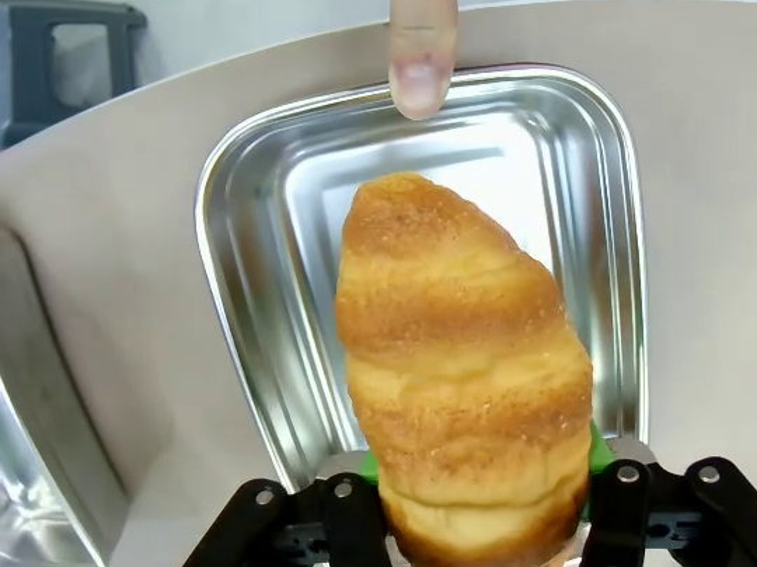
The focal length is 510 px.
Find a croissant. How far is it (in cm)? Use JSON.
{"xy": [463, 384], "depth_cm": 9.7}
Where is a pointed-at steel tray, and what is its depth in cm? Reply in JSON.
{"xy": [254, 216], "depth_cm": 15.6}
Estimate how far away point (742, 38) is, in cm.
18.0
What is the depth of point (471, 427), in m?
0.095
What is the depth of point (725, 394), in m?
0.231
